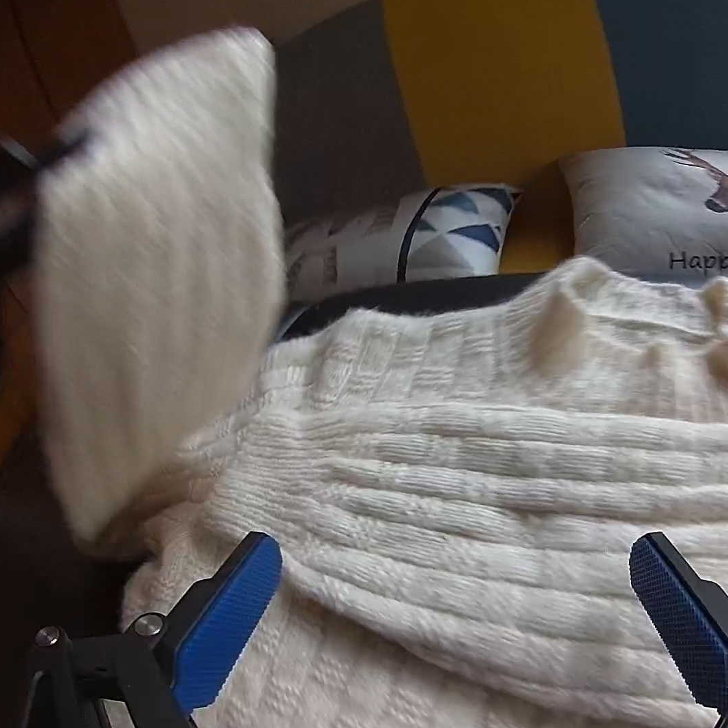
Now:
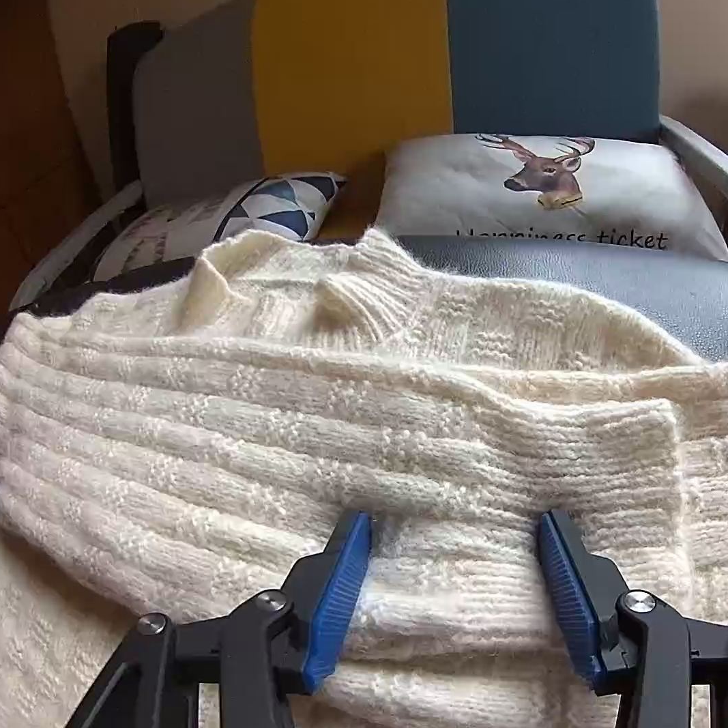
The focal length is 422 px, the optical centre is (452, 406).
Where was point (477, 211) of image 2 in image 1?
[685, 233]
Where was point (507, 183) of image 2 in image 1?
[708, 203]
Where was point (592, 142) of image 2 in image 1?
out of view
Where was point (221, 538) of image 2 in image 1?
out of view
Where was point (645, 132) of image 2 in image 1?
out of view
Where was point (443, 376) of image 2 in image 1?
out of view
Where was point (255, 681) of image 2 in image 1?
on the gripper
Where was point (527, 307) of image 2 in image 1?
out of view
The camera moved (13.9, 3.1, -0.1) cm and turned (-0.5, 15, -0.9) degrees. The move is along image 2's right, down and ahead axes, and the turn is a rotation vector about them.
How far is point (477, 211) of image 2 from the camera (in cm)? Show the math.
Match in image 1: (685, 233)
Lens distortion: too large to triangulate
Depth ~ 48.0 cm
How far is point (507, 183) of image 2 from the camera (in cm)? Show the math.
Match in image 1: (708, 203)
Lens distortion: too large to triangulate
Depth ~ 48.1 cm
